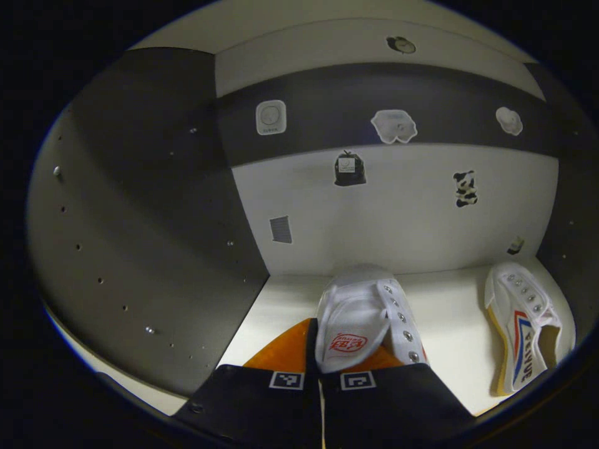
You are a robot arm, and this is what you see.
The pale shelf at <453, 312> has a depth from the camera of 0.177 metres.
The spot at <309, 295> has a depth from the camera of 0.278 metres.
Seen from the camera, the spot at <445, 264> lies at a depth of 0.223 metres.
